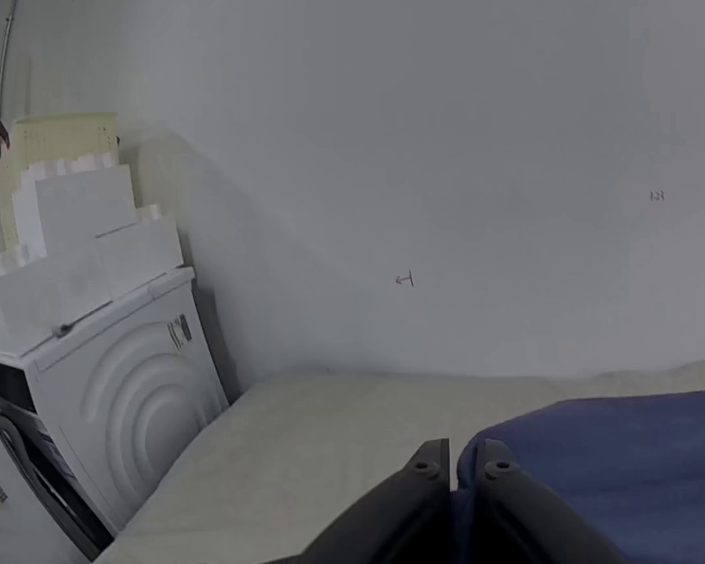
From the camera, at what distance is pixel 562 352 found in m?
0.846

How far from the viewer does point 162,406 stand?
869 mm

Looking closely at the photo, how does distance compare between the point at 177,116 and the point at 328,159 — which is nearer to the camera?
the point at 328,159

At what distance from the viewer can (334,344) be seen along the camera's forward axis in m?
1.069

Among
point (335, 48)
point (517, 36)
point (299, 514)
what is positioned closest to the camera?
point (299, 514)

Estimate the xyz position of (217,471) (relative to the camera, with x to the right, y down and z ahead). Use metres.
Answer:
(-0.304, 0.383, 0.698)

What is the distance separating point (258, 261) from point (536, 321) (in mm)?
782

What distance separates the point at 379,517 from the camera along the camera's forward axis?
0.232ft

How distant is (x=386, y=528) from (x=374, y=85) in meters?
0.906

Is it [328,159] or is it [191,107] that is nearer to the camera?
[328,159]

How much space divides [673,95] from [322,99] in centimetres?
86.5

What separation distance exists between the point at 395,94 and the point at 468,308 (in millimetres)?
560

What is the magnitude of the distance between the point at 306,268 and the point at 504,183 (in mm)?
561

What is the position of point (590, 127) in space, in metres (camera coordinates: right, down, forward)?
(0.517, -0.363, 0.672)

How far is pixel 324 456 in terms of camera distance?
2.359 ft

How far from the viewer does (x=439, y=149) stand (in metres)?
0.810

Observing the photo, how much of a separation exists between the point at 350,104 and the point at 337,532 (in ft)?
3.001

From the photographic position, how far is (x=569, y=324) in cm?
82.2

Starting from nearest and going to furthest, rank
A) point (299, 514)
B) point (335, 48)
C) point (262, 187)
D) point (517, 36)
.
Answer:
point (299, 514)
point (517, 36)
point (335, 48)
point (262, 187)

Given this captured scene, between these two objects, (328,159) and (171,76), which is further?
(171,76)

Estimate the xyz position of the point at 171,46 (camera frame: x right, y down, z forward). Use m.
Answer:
(-0.624, -0.712, 0.963)

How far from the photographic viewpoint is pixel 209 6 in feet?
2.897

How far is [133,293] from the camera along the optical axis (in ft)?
2.813
